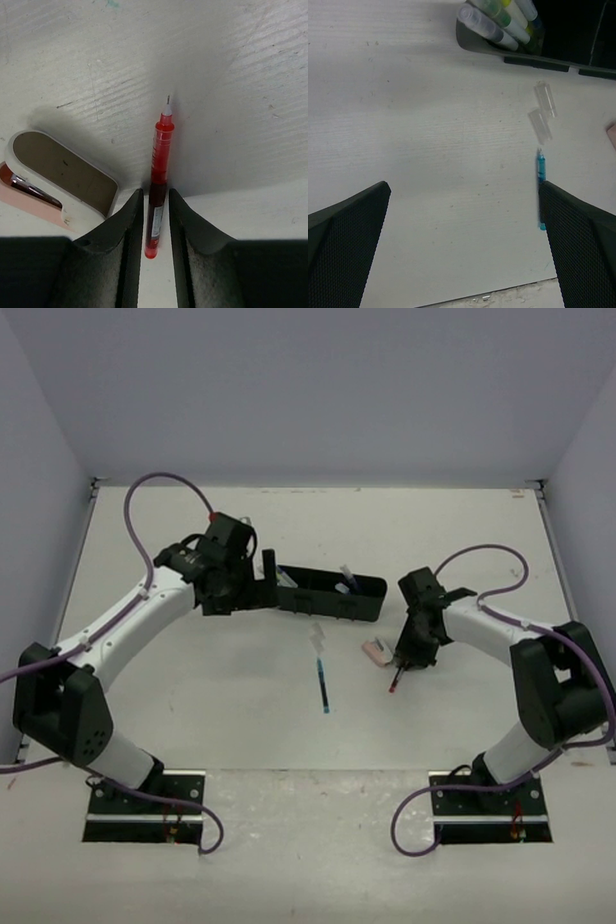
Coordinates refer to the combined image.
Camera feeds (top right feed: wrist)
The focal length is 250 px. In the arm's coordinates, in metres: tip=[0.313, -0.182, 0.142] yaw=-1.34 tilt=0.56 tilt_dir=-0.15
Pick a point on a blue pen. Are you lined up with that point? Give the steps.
Blue pen: at (541, 168)
Where the gripper would land: (437, 138)
Gap right in the picture ≈ 0.128 m
Gap up in the picture ≈ -0.045 m
Picture right, in the arm's axes = (cos(yaw), sin(yaw)) = (cos(-1.34), sin(-1.34)) = (0.229, -0.973)
Picture up, in the arm's axes = (-sin(yaw), cos(yaw)) = (0.973, 0.229)
Move = gap right * picture right + gap up * picture up = 0.128 * (0.229, -0.973) + (-0.045) * (0.973, 0.229) = (-0.014, -0.135) m
Goal = tip + move = (0.313, -0.182) + (-0.014, -0.135) = (0.299, -0.317) m
Length of the move = sqrt((-0.014)^2 + (-0.135)^2) = 0.136 m
Lined up (within 0.02 m)? 0.136 >= 0.02, so no
